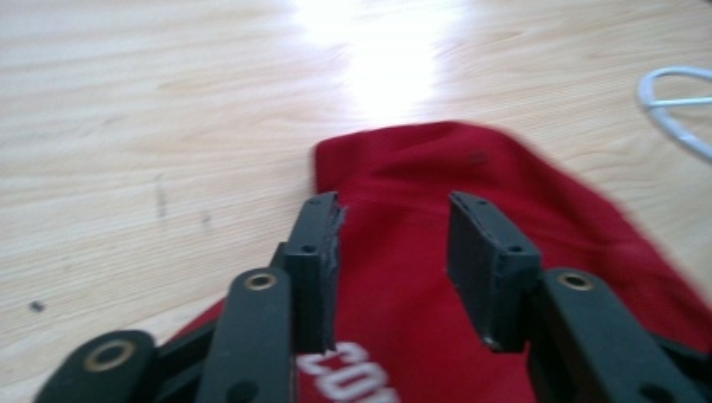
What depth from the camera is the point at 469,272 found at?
87 mm

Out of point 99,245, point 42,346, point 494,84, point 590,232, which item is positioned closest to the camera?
point 42,346

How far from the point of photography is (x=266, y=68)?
272mm

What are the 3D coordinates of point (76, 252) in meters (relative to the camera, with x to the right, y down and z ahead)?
(-0.133, 0.024, 0.171)

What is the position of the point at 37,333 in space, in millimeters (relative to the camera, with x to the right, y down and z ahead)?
(-132, 54, 150)

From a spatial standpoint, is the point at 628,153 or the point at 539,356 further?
the point at 628,153

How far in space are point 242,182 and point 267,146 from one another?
3.1 centimetres

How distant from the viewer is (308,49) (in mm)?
292

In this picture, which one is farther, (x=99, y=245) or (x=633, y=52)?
(x=633, y=52)

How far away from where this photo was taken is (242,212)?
0.195 meters

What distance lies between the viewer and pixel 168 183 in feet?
0.659

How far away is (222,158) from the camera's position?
0.215 meters

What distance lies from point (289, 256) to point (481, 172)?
0.584ft

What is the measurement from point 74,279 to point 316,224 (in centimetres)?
14.5

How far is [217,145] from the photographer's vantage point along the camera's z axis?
0.726 feet

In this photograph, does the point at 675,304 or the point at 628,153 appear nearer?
the point at 675,304

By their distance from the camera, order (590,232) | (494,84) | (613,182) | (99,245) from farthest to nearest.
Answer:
(494,84) → (613,182) → (590,232) → (99,245)

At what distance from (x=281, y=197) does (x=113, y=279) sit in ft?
0.289

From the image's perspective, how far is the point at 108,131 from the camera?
0.218 metres

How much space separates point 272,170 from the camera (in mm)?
215

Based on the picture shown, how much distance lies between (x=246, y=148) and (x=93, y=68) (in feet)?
0.432

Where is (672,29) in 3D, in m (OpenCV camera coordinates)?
(0.344, -0.187, 0.394)

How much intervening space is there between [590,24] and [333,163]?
35.0 cm
